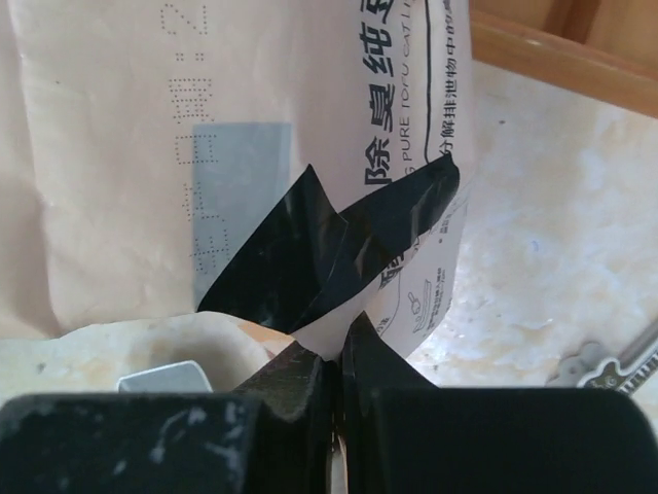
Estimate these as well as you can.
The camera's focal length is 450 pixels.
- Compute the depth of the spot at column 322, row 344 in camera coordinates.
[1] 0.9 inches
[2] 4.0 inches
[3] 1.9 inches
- [2]
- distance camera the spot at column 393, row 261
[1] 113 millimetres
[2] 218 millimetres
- [1]
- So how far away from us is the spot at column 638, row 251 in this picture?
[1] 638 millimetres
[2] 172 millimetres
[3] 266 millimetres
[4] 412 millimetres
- [3]
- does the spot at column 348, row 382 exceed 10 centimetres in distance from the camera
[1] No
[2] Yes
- [1]
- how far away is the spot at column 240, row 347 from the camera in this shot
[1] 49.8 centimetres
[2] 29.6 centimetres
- [2]
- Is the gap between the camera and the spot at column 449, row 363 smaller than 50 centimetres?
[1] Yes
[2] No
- [1]
